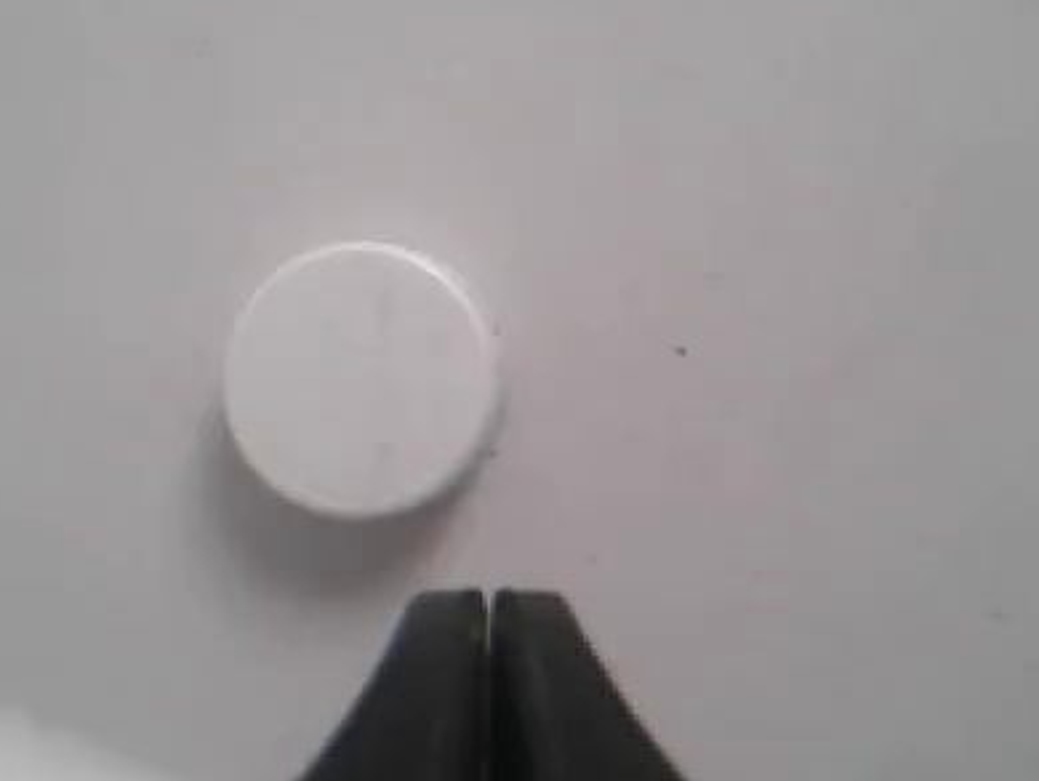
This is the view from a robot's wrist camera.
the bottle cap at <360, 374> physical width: 4.2 centimeters
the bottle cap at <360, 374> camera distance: 19.7 centimeters
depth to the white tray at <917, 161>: 19.3 centimeters
